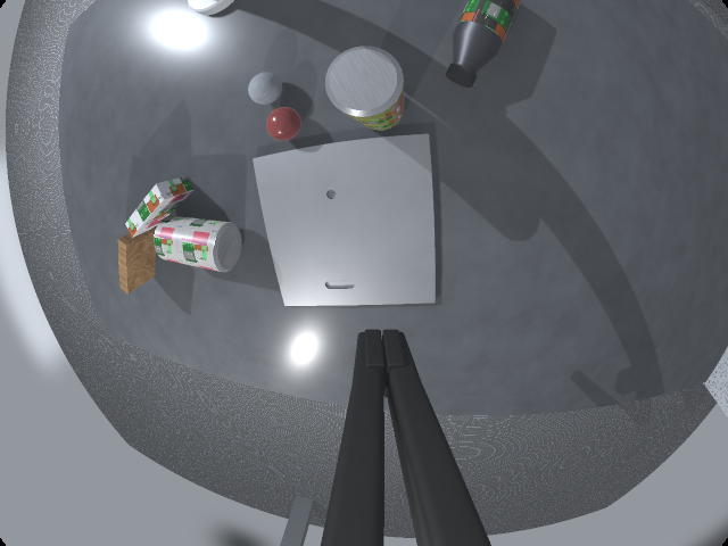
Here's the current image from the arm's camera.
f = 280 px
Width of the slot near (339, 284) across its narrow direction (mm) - 13 millimeters
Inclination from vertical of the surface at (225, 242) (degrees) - 0°
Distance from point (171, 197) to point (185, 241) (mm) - 66 millimeters
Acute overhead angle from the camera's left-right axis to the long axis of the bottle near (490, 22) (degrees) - 68°
